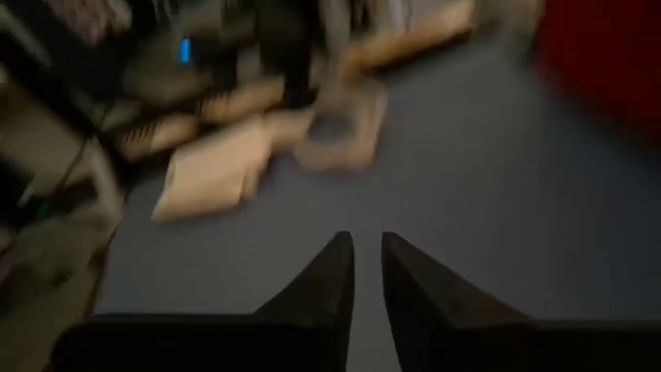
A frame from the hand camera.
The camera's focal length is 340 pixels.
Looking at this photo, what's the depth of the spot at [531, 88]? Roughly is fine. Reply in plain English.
Roughly 19 inches from the viewpoint.
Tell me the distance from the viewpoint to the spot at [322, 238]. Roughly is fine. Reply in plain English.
Roughly 16 inches from the viewpoint.
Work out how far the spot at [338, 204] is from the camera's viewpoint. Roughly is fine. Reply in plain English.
Roughly 18 inches.
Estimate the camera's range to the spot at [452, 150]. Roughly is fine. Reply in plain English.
Looks like 18 inches.
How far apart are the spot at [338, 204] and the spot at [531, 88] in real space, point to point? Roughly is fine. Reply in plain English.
13 inches
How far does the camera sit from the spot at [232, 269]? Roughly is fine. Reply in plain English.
Roughly 17 inches from the viewpoint.
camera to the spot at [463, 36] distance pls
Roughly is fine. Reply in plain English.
It's 25 inches away.
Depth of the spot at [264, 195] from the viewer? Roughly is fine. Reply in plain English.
Close to 20 inches.
